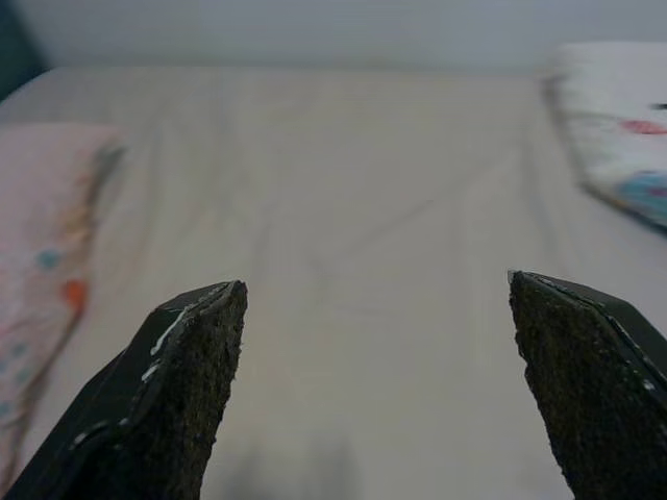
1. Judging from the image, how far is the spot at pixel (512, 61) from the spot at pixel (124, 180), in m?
Roughly 0.753 meters
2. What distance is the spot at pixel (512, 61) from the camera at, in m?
Roughly 0.840 meters
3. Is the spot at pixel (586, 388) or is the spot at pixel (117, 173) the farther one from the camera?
The spot at pixel (117, 173)
